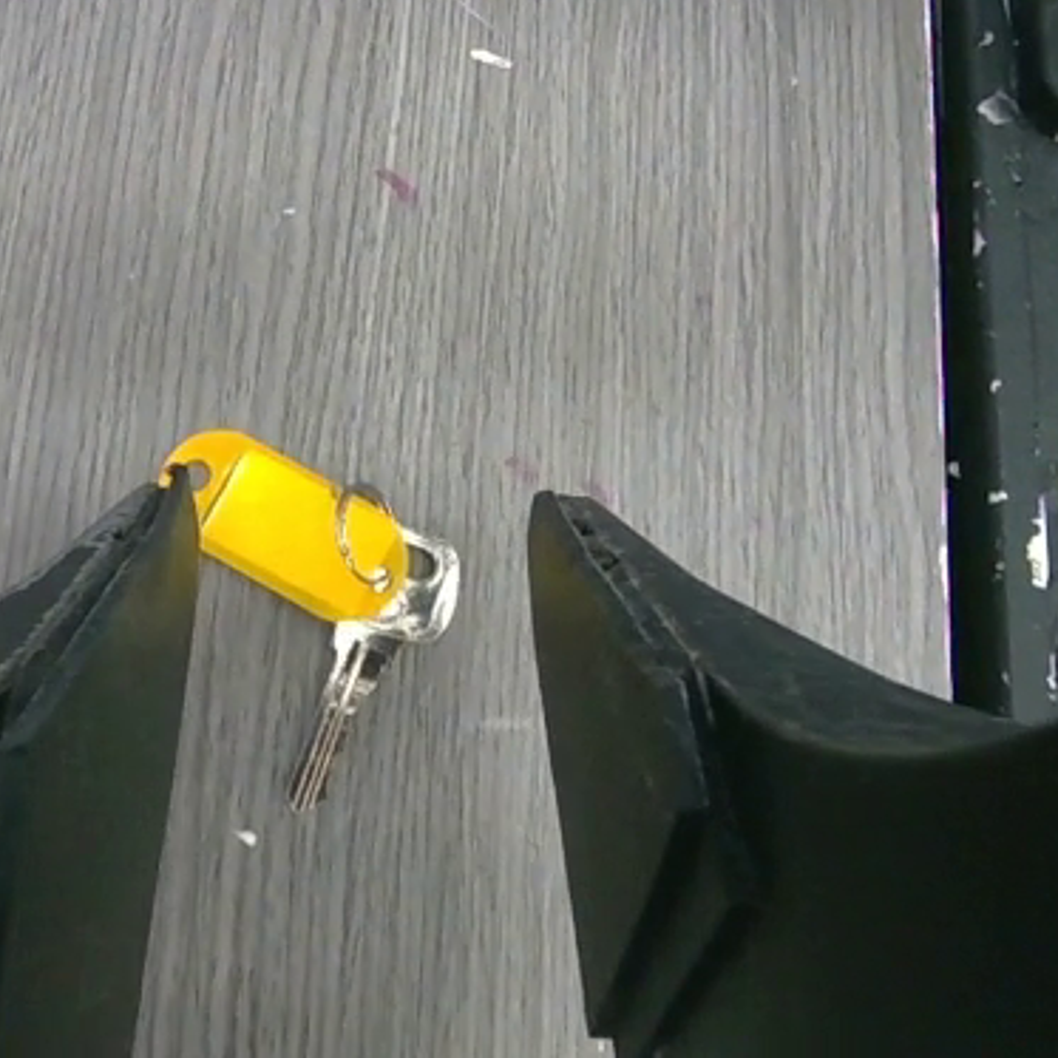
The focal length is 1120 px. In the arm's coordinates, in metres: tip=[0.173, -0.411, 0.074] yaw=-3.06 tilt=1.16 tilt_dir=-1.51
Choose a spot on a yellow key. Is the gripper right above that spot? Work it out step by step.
Yellow key: at (319, 540)
Where the gripper would land: (361, 567)
Offset right in the picture ≈ -0.008 m
Offset up in the picture ≈ 0.005 m
Picture right, in the arm's axes = (cos(yaw), sin(yaw)) = (cos(-3.06), sin(-3.06)) = (-0.997, -0.082)
Picture up, in the arm's axes = (-sin(yaw), cos(yaw)) = (0.082, -0.997)
Move = offset right × picture right + offset up × picture up = -0.008 × (-0.997, -0.082) + 0.005 × (0.082, -0.997) = (0.008, -0.004) m
New position = tip + move = (0.173, -0.411) + (0.008, -0.004) = (0.181, -0.415) m
Distance to move = √(0.008² + (-0.004)²) = 0.009 m
Lined up (within 0.02 m)? 0.009 < 0.02, so yes
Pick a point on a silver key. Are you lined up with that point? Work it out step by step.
Silver key: at (421, 616)
Where the gripper would land: (361, 567)
Offset right in the picture ≈ 0.010 m
Offset up in the picture ≈ -0.008 m
Picture right, in the arm's axes = (cos(yaw), sin(yaw)) = (cos(-3.06), sin(-3.06)) = (-0.997, -0.082)
Picture up, in the arm's axes = (-sin(yaw), cos(yaw)) = (0.082, -0.997)
Move = offset right × picture right + offset up × picture up = 0.010 × (-0.997, -0.082) + (-0.008) × (0.082, -0.997) = (-0.011, 0.007) m
New position = tip + move = (0.173, -0.411) + (-0.011, 0.007) = (0.162, -0.404) m
Distance to move = √((-0.011)² + 0.007²) = 0.013 m
Lined up (within 0.02 m)? 0.013 < 0.02, so yes
